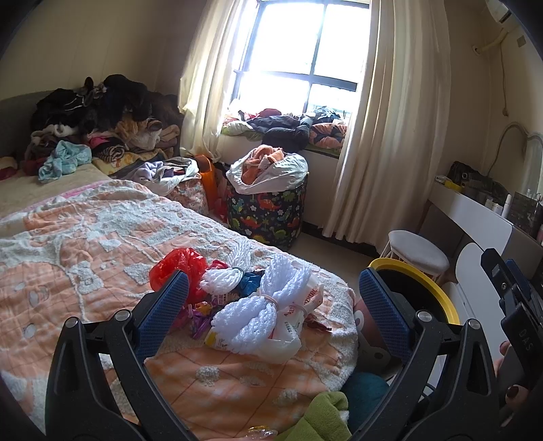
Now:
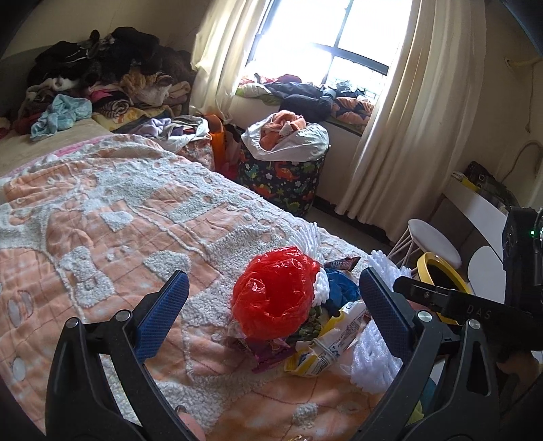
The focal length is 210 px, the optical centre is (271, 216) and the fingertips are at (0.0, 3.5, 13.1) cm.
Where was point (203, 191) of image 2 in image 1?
[173, 223]
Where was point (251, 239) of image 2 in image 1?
[202, 256]
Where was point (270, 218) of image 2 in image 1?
[221, 240]
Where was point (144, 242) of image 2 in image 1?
[126, 258]
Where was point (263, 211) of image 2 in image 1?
[217, 235]
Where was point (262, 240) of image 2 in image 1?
[210, 256]
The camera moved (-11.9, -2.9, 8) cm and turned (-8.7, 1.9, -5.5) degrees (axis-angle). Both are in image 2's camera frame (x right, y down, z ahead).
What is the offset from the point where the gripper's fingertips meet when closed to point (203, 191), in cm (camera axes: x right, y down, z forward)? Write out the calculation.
In image 1: (173, 223)
Lens distortion: too large to triangulate
Estimated depth ≈ 35.8 cm
Right of the camera ≈ -12.1 cm
Down from the camera ≈ -4.4 cm
From the fingertips = (right, down, depth) − fingertips = (-12.1, -4.4, 35.8) − (0.0, 3.5, 13.1) = (-12.1, -7.9, 22.7) cm
Would the fingertips close on that exact spot? no
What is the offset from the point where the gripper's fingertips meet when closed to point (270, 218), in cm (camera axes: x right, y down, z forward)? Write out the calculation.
In image 1: (221, 240)
Lens distortion: small
Without the rotation = (221, 240) rotated by (8.7, -1.9, 5.5) degrees = (213, 203)
Parallax in x = 213 − 270 = -57 px
Pixels from centre = 213 − 271 = -58 px
Depth = (focal length × move right − pixels from centre × move ahead) / parallax = (210 × (-11.9) − (-58) × 8) / (-57) = (-2499 − (-464)) / (-57) = -2035 / (-57) = 35.7 cm
Right of the camera = (x − centre x) × depth / focal length = (270 − 271) × 35.7 / 210 = -0.2 cm
Down from the camera = (y − centre y) × depth / focal length = (218 − 216) × 35.7 / 210 = 0.3 cm
From the fingertips = (right, down, depth) − fingertips = (-0.2, 0.3, 35.7) − (0.0, 3.5, 13.1) = (-0.2, -3.2, 22.6) cm
Would the fingertips close on that exact spot? no
